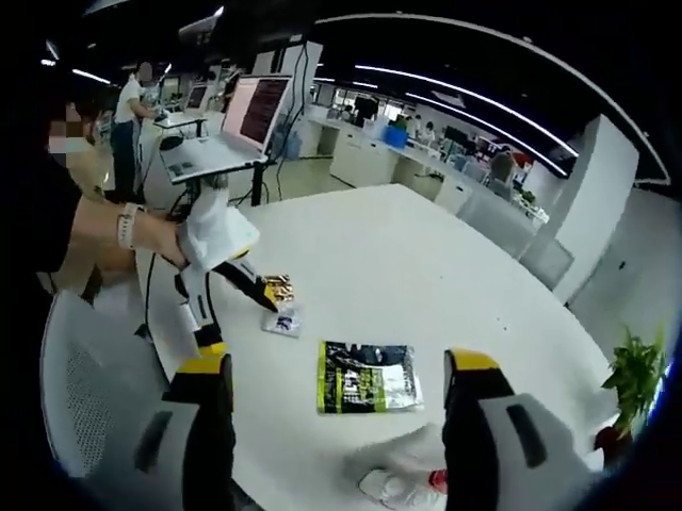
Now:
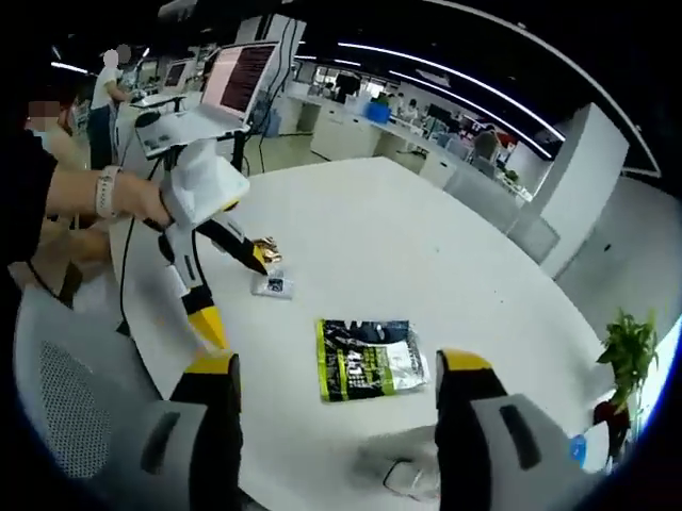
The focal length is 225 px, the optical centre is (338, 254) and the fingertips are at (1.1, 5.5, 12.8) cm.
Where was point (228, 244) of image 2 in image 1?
[241, 283]
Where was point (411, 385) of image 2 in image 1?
[403, 405]
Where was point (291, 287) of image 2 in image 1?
[299, 326]
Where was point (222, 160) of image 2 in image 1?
[232, 210]
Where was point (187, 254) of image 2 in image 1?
[200, 295]
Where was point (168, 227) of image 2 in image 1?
[184, 269]
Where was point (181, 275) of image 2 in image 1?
[194, 313]
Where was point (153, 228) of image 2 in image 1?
[172, 264]
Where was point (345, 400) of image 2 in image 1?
[339, 413]
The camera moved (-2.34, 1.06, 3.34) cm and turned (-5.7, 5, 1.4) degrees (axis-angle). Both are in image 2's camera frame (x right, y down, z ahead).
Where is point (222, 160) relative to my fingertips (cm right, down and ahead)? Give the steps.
Same point in image 1: (232, 210)
Lens distortion: too large to triangulate
Depth ≈ 18.3 cm
Right of the camera ≈ -11.3 cm
Down from the camera ≈ -9.1 cm
From the fingertips = (right, down, depth) - fingertips = (-11.3, -9.1, 18.3) - (1.1, 5.5, 12.8) = (-12.4, -14.6, 5.5) cm
Between the fingers? no
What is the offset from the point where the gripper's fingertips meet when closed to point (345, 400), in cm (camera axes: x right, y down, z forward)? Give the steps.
Same point in image 1: (339, 413)
Lens distortion: large, but it has little effect on this depth
Corrected for the turn = (339, 413) rotated by (5.7, -5, -1.4) degrees = (323, 382)
Shift in x = 323 - 345 = -22 px
Pixels from centre = 323 - 338 = -15 px
Depth = (focal length × move right - pixels from centre × move ahead) / shift = (225 × (-2.34) - (-15) × 3.34) / (-22) = (-526.5 - (-50.1)) / (-22) = -476.4 / (-22) = 21.7 cm
Right of the camera ≈ 0.8 cm
Down from the camera ≈ 16.8 cm
From the fingertips = (right, down, depth) - fingertips = (0.8, 16.8, 21.7) - (1.1, 5.5, 12.8) = (-0.3, 11.3, 8.9) cm
Between the fingers? no
